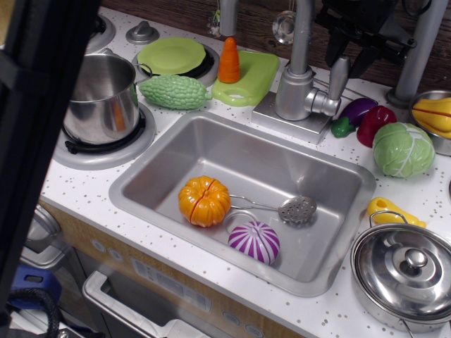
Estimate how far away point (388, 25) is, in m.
0.426
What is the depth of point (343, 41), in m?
0.446
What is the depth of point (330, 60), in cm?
46.9
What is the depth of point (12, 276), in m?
0.188
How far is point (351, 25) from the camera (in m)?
0.446
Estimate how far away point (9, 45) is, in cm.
15.3
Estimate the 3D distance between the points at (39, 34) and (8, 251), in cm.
9.2
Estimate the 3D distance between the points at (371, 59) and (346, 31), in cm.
3.8
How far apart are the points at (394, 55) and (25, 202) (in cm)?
38.3
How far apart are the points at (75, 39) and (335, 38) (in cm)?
34.8
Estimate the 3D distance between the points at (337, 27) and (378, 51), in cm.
4.8
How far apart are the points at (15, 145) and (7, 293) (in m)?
0.076
